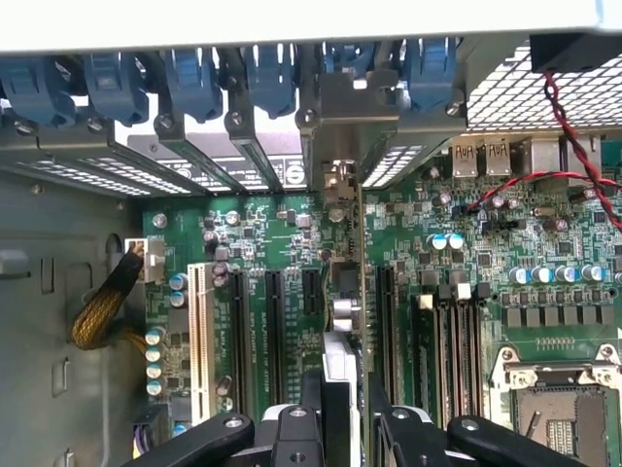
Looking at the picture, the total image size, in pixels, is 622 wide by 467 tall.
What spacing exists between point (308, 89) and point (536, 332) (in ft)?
0.631

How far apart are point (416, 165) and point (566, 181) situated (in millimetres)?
92

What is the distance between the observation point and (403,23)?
2.63 inches

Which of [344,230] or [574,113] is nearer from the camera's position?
[574,113]

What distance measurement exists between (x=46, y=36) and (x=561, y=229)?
23.0 cm

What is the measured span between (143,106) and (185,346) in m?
0.152

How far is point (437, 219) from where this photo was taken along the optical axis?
21.7 cm

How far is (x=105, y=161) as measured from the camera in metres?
0.130

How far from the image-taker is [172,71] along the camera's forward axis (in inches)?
3.74

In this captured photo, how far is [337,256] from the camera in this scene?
0.215 meters

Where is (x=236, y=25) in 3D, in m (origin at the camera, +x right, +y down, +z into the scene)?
(-0.013, -0.037, 0.067)

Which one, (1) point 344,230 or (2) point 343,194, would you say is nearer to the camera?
(2) point 343,194

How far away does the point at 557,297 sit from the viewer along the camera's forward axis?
21.4cm

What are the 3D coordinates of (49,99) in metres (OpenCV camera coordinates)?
(-0.067, -0.035, 0.097)

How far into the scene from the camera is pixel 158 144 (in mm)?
125

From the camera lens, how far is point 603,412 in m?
0.211

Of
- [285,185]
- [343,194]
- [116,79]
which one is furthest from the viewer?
[285,185]

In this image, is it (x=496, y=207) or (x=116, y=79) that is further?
(x=496, y=207)

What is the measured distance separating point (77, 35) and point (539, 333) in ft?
0.796

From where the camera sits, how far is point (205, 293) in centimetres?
20.3

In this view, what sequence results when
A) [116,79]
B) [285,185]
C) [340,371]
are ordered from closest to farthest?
[116,79] < [340,371] < [285,185]

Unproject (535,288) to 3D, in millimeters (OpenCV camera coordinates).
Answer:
(127, 29, 215)

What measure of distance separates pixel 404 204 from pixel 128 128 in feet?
0.493
